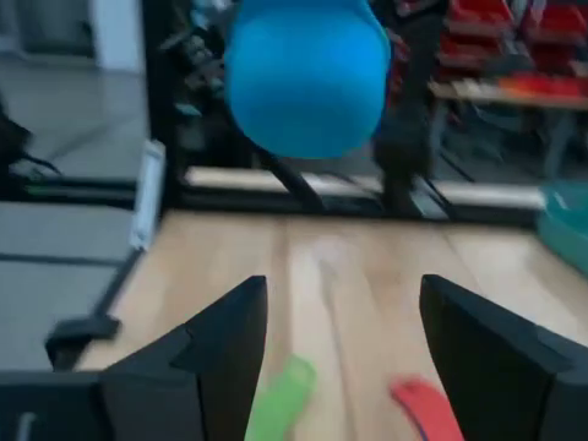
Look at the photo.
Pixel (130, 173) has a depth from the camera of 2.83 m.
From the viewpoint of this photo, pixel (169, 350) is 0.06 m away.
How much farther the red handle near (425, 410) is than pixel (488, 312) from the camera: 0.23 m.
Between pixel (169, 350) and the red handle near (425, 410), the distance is 0.31 m.
The camera is separated from pixel (229, 218) by 0.59 m.
From the lens, pixel (456, 221) is about 0.62 m away.
The range from the camera to pixel (49, 113) is 4.01 m.
